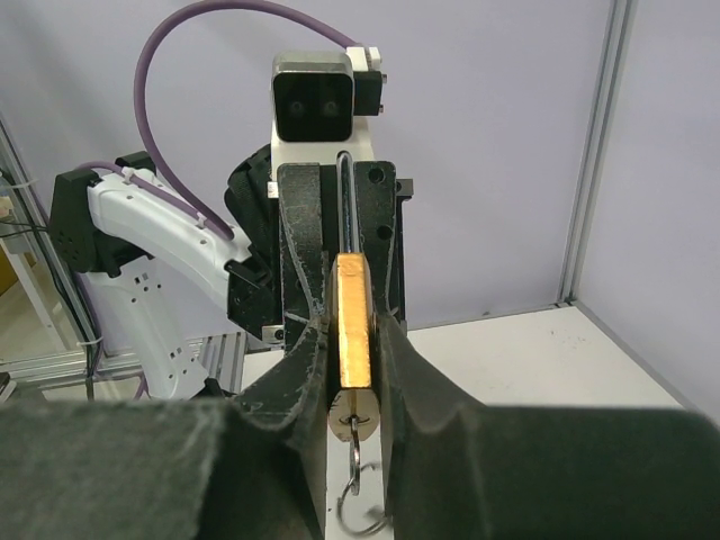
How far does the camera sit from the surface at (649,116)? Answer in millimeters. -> about 715 millimeters
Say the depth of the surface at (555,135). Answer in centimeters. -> about 82.5 centimeters
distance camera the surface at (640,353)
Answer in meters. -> about 0.798 meters
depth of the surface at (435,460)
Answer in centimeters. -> about 4.8 centimeters
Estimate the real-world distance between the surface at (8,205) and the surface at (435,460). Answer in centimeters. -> about 87.8 centimeters
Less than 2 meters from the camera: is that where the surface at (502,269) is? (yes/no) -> yes
